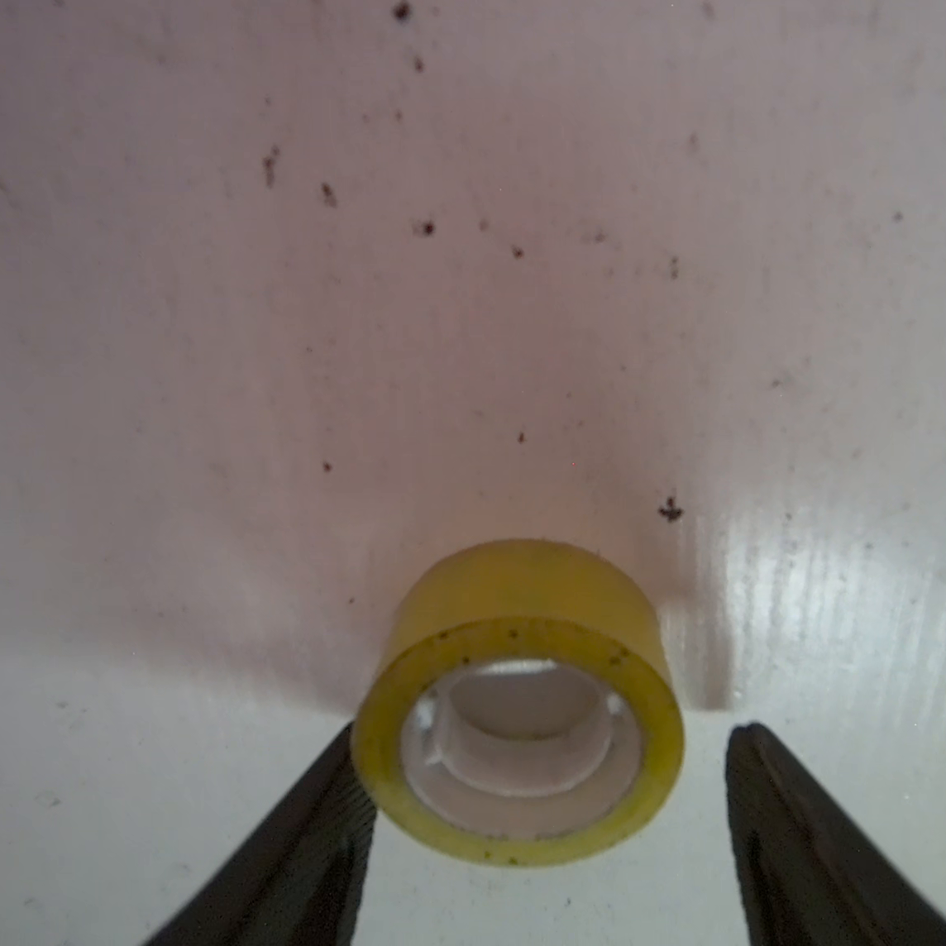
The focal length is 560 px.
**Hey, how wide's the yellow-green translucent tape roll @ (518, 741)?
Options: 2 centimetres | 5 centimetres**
5 centimetres

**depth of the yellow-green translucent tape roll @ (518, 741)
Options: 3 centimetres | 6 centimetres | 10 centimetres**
10 centimetres

